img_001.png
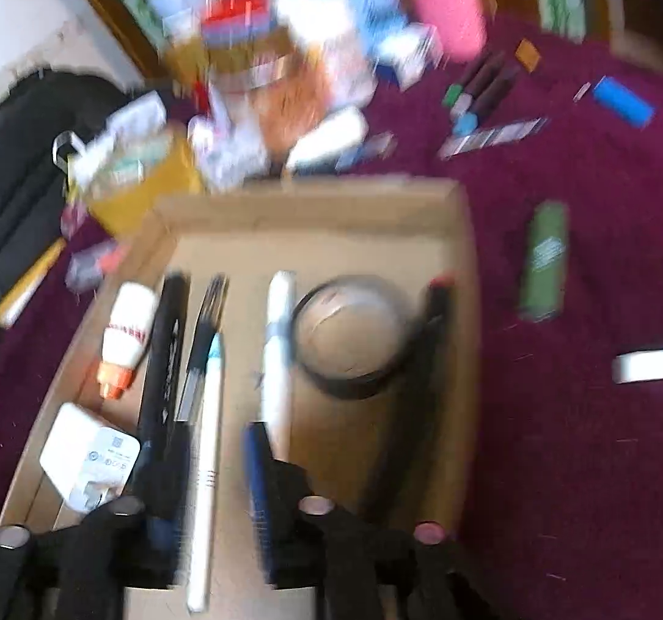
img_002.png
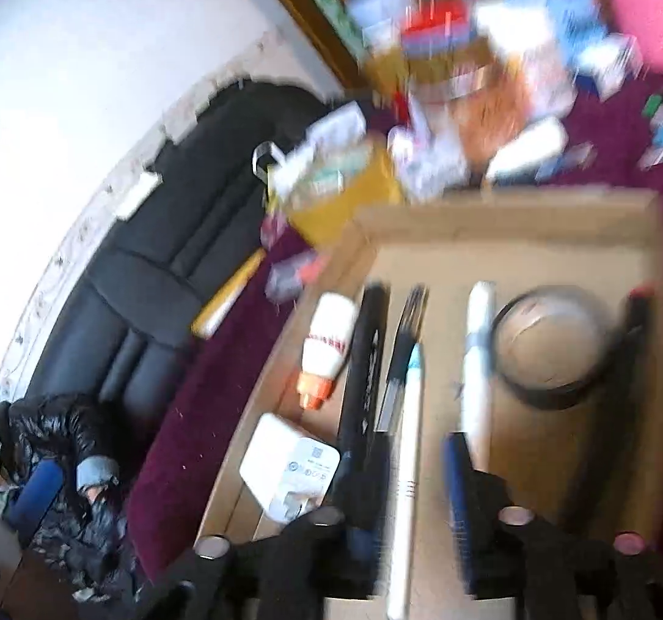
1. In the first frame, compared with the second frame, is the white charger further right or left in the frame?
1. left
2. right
1
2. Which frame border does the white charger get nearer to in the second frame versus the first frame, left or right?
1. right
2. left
1
